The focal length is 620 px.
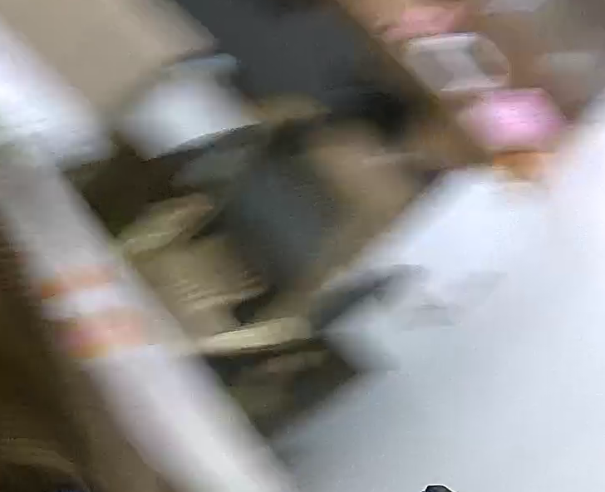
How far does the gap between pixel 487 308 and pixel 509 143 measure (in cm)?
70.2

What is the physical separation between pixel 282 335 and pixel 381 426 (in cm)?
35.7

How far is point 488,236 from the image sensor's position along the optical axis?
1.72m

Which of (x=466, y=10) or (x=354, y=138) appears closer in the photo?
(x=354, y=138)

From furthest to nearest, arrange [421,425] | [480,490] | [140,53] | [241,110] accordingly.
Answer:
[241,110], [140,53], [421,425], [480,490]

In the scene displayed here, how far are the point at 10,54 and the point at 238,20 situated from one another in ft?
2.35

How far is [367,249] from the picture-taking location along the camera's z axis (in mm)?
1189

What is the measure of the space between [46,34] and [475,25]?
130.0cm

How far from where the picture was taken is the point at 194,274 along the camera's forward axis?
1.36 metres

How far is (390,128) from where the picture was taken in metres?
1.23

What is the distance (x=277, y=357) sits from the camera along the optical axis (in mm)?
1214

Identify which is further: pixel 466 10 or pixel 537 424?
pixel 466 10

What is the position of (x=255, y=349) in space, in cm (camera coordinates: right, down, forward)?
(-9.1, 20.0, 120.4)

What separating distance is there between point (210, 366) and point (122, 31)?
2.777 feet

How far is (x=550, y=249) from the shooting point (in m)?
1.44

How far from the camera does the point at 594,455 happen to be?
75.9cm

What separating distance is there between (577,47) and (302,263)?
128.2 centimetres

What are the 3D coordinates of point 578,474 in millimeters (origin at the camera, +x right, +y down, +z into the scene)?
(383, 293, 753)

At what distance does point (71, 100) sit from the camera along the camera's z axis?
4.684ft

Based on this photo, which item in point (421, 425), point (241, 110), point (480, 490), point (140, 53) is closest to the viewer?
point (480, 490)

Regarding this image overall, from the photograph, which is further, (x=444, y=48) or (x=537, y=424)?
(x=444, y=48)

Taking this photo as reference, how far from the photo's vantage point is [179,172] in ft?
4.89

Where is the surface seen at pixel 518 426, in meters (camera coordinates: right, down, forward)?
(0.362, 0.285, 0.959)
